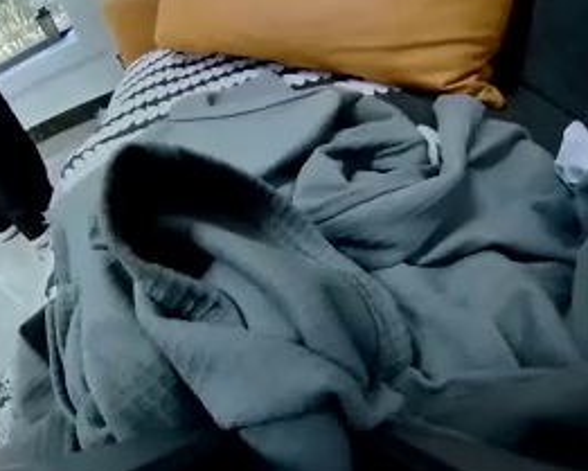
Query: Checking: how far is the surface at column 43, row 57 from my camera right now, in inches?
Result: 51.8
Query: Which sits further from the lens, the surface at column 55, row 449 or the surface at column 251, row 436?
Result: surface at column 55, row 449
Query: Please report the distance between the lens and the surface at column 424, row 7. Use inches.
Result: 11.0
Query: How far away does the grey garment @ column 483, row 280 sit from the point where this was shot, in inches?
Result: 5.4
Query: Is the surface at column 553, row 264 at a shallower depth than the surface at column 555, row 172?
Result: yep
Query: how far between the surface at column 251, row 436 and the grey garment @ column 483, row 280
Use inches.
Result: 4.5
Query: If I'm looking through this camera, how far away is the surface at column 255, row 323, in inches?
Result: 3.8
